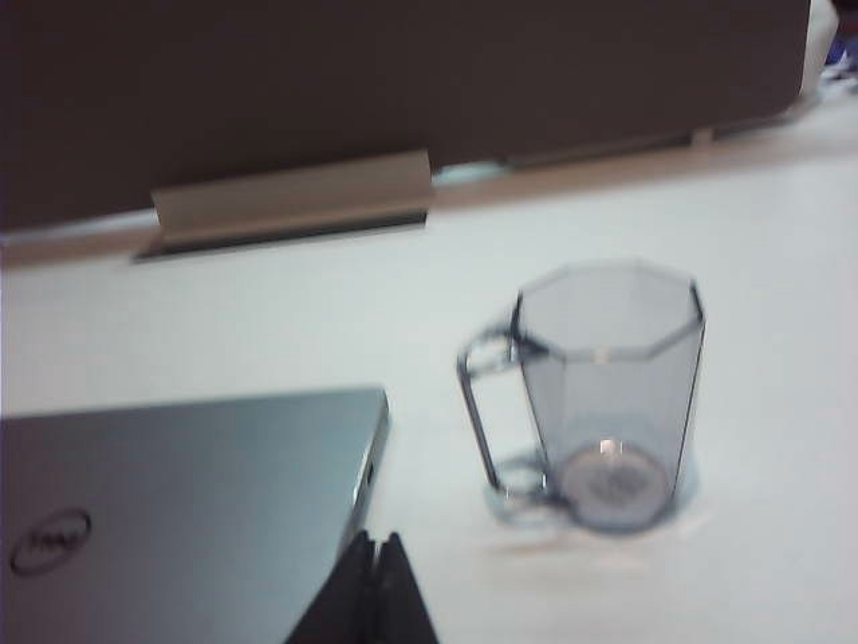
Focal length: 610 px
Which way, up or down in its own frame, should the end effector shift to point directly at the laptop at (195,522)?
down
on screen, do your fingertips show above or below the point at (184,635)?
above
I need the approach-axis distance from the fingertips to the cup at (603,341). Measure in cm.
19.5 centimeters
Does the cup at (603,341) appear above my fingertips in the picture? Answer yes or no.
yes
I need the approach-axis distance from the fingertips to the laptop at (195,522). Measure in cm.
15.2 centimeters
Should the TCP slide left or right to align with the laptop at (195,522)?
left
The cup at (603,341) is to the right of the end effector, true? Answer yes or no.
yes
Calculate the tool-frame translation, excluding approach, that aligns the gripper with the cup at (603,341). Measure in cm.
8.9 centimeters right; 8.8 centimeters down
